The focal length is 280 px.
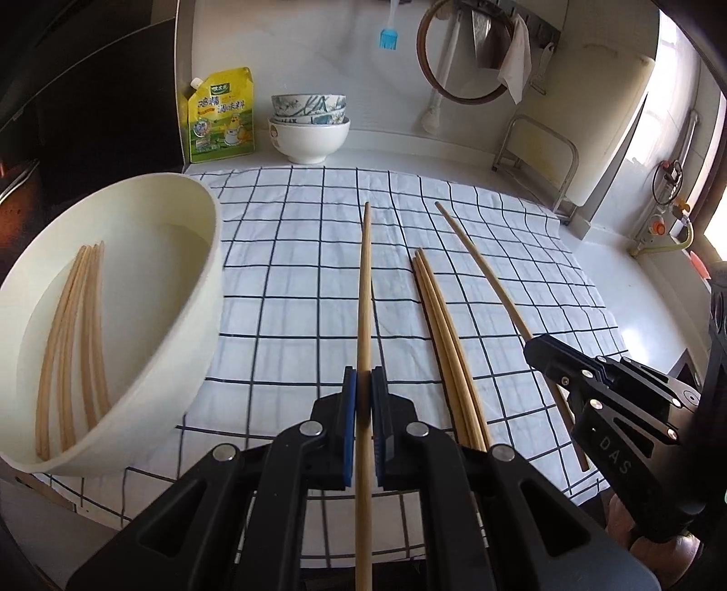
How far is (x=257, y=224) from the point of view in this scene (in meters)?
0.29

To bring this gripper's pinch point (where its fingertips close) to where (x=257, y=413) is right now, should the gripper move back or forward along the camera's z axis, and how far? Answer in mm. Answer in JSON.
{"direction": "forward", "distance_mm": 32}

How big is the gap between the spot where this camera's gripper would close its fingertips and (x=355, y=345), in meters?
0.08

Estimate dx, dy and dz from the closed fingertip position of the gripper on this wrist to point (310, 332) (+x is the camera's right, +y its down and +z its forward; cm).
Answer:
(-4.0, -1.4, 7.9)

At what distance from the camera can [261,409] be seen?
16.5cm

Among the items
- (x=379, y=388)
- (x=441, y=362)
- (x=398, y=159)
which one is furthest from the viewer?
(x=398, y=159)

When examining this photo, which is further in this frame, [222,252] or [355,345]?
[222,252]

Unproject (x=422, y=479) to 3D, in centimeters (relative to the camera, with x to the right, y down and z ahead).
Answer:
(1.6, 4.7, 6.3)

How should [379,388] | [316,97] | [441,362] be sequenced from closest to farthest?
[379,388]
[441,362]
[316,97]

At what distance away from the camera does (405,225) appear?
0.32 metres

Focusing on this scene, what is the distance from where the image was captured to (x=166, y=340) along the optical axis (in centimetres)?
10.0

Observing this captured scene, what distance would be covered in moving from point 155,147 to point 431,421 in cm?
55.2

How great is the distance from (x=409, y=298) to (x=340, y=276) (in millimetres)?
65

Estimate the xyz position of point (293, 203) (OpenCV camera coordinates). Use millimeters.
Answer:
(-86, -126, 321)

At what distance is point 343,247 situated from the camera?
10.92 inches

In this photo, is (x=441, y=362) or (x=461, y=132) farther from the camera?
(x=461, y=132)

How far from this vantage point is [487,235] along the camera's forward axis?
1.128 feet

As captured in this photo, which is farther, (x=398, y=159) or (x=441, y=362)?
(x=398, y=159)

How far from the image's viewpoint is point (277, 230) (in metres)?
0.28

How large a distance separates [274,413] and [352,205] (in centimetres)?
26.1

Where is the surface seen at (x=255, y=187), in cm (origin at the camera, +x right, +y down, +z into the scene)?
(-14.5, -15.9, 33.1)

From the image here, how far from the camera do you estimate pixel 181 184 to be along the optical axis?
198mm

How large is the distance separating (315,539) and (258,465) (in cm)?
9.8

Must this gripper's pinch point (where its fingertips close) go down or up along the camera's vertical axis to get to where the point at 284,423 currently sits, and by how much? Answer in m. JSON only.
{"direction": "down", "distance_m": 0.041}

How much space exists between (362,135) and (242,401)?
0.51m

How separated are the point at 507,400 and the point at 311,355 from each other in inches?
6.23

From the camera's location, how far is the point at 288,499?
0.166 ft
